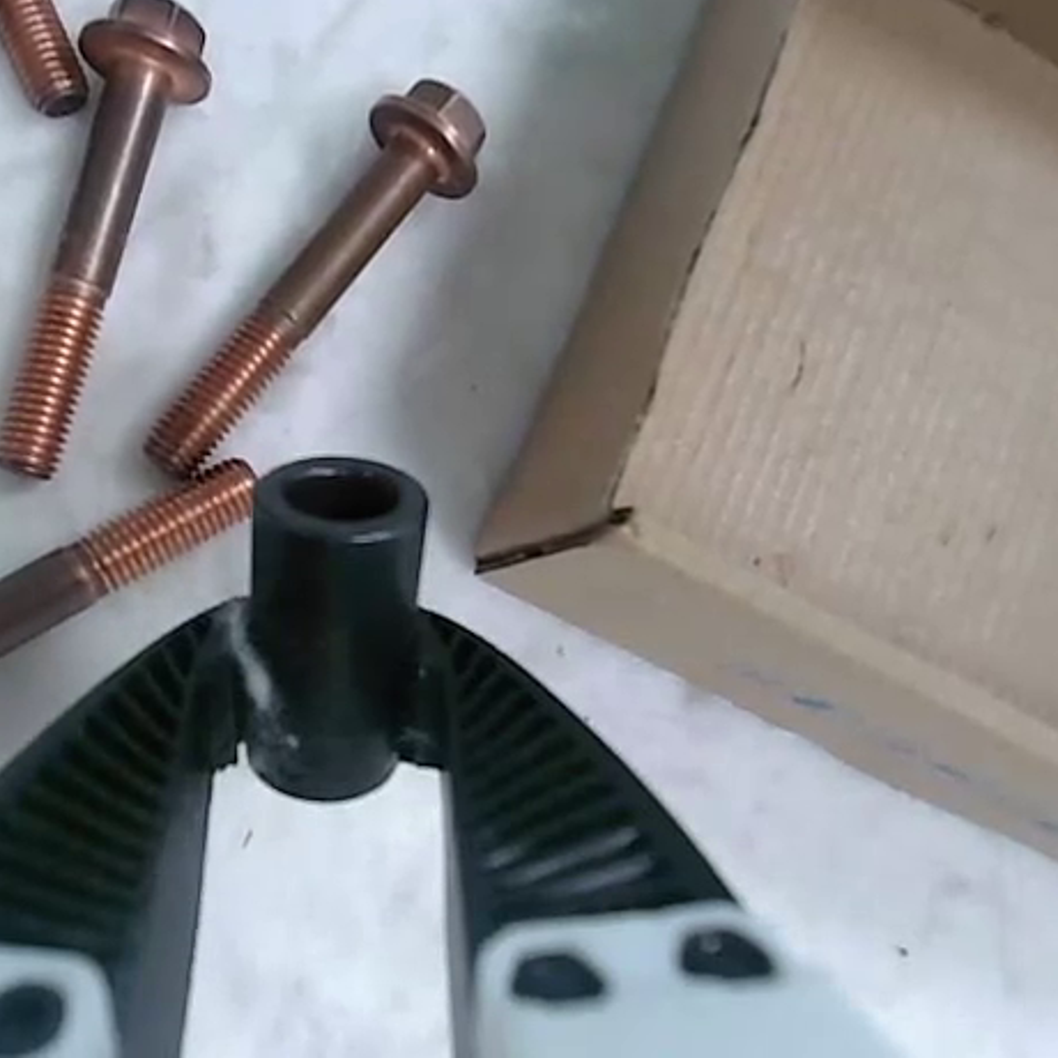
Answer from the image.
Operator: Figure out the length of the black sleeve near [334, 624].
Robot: 4.3 centimeters
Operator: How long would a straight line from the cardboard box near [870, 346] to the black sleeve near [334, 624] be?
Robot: 15.1 centimeters
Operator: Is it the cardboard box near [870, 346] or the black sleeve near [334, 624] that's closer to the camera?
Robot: the black sleeve
